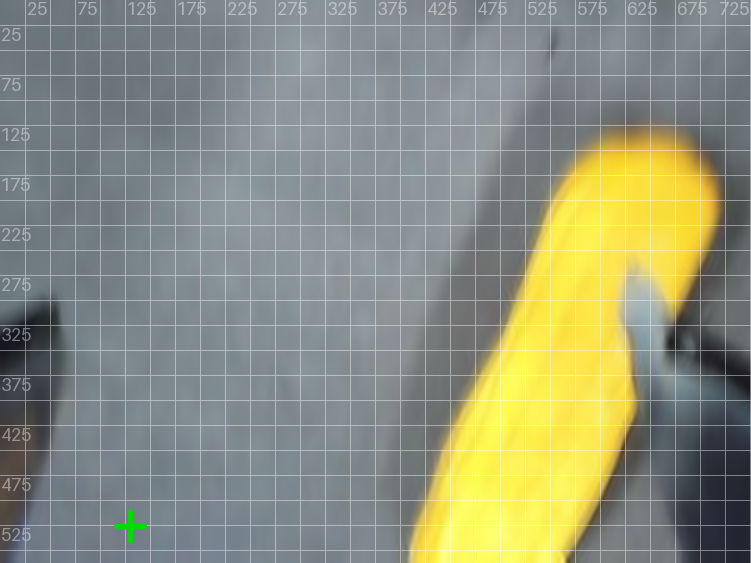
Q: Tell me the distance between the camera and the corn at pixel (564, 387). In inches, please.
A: 9.6 inches
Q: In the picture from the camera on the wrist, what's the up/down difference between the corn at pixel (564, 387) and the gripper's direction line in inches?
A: down 2.8 inches
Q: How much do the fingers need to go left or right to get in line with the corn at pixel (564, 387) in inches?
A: right 2.0 inches
